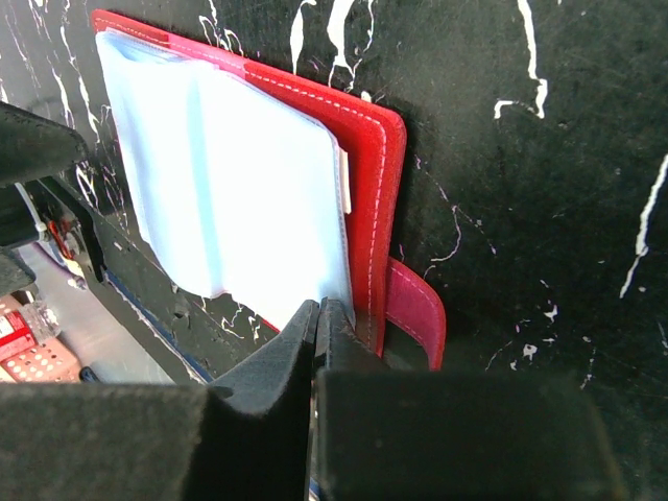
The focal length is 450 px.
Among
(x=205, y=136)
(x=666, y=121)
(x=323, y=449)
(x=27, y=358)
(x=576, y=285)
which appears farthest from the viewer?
(x=27, y=358)

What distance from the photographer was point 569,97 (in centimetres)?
8.0

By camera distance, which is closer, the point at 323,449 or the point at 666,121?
the point at 323,449

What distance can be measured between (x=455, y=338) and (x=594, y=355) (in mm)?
36

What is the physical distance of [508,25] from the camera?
3.25 inches

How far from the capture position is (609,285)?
3.50 inches

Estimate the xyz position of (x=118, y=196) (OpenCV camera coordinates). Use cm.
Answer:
(-12.7, -3.2, 26.8)

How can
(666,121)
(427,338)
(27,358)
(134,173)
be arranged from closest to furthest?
(666,121) < (427,338) < (134,173) < (27,358)

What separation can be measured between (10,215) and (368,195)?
1.217ft

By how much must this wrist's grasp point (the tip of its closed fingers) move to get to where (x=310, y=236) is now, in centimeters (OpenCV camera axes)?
(-0.2, -2.3, -1.6)

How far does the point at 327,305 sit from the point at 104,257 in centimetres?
28.5

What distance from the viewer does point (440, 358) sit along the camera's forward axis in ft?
0.410

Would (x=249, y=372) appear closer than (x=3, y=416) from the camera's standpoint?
No

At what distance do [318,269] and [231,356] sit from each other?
13.5 centimetres

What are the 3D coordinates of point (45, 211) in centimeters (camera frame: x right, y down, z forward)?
(-24.3, -3.3, 38.4)

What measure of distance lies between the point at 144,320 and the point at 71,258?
4.99 inches

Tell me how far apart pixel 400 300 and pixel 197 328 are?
0.175m

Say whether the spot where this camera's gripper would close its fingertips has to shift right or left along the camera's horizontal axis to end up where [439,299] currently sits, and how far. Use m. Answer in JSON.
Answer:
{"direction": "right", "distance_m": 0.033}

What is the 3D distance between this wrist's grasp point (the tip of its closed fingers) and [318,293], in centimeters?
0.7

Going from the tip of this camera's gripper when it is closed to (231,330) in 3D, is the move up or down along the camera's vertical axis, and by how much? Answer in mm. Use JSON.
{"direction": "down", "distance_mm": 22}

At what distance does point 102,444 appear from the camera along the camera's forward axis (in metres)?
0.030

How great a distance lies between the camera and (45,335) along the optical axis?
697 millimetres

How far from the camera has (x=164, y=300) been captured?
0.959ft

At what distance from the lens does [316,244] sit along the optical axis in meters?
0.133

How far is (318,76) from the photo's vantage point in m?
0.120

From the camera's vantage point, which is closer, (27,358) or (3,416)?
(3,416)

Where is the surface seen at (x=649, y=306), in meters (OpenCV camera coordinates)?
(0.061, 0.011, 0.085)
